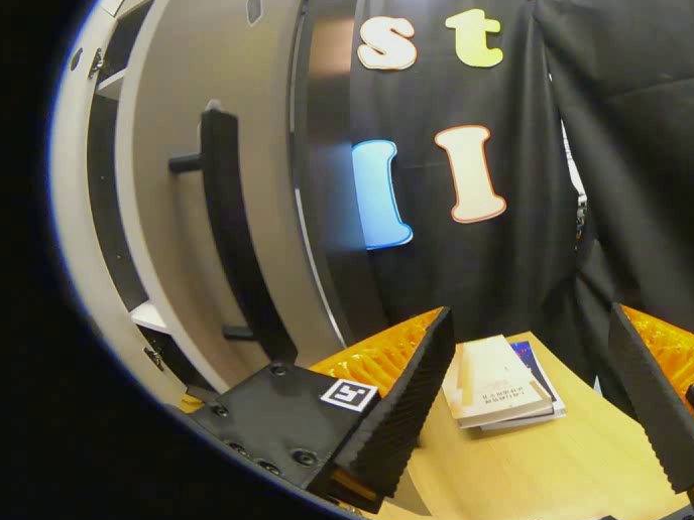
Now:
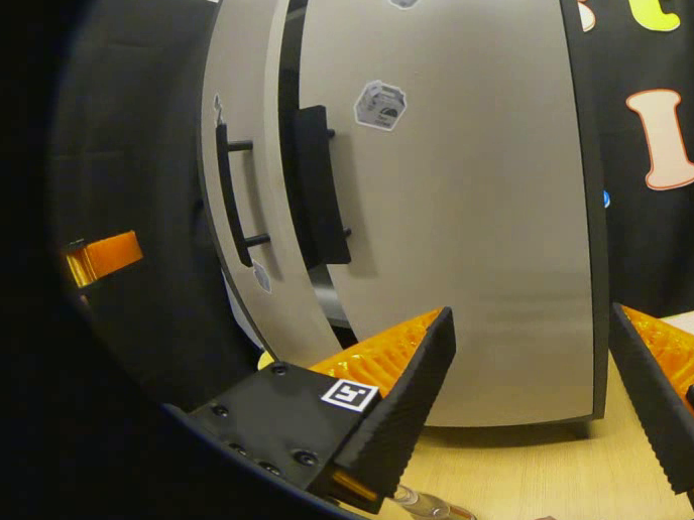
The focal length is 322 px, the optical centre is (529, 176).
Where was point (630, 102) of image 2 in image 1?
[438, 138]
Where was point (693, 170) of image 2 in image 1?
[500, 203]
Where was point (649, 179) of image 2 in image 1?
[454, 213]
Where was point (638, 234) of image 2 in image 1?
[445, 264]
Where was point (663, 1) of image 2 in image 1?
[490, 36]
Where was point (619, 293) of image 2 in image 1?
hidden
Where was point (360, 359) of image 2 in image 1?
on the gripper
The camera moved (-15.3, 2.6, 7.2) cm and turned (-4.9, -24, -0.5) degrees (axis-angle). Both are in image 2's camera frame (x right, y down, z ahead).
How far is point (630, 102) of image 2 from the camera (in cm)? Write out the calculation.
Same point in image 1: (438, 138)
Lens distortion: too large to triangulate
Depth by eye ≈ 81.7 cm
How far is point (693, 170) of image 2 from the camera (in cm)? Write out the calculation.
Same point in image 1: (500, 203)
Lens distortion: too large to triangulate
Depth by eye ≈ 81.1 cm
